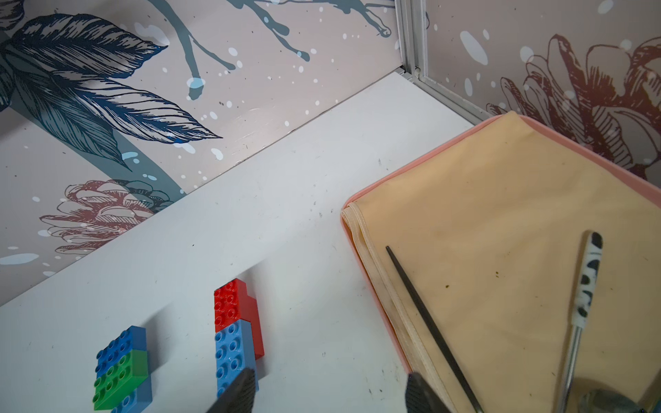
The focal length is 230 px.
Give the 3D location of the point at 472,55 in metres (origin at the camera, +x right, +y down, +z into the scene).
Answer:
(0.228, -0.226, 0.375)

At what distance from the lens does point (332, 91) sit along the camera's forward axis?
51.1 cm

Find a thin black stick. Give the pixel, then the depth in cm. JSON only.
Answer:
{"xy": [430, 322], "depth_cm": 21.5}

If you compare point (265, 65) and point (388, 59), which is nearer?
point (265, 65)

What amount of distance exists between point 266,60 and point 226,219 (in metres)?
0.29

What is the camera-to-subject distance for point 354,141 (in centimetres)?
40.5

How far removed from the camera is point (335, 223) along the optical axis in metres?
0.32

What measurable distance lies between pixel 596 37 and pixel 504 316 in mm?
268

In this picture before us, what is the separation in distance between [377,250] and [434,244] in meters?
0.06

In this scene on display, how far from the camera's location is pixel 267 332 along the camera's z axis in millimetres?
272

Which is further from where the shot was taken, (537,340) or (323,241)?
(323,241)

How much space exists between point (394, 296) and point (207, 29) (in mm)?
481

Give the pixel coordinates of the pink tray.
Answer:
(393, 174)

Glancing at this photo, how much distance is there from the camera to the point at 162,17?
0.36 metres

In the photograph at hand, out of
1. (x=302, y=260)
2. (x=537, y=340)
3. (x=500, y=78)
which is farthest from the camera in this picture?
(x=500, y=78)

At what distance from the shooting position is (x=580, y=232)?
21.4 centimetres

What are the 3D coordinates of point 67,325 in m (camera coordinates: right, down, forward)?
(-0.458, 0.195, 0.400)

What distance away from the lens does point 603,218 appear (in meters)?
0.21

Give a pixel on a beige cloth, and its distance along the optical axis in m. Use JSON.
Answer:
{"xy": [501, 199], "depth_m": 0.256}

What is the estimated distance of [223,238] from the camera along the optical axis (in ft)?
1.27
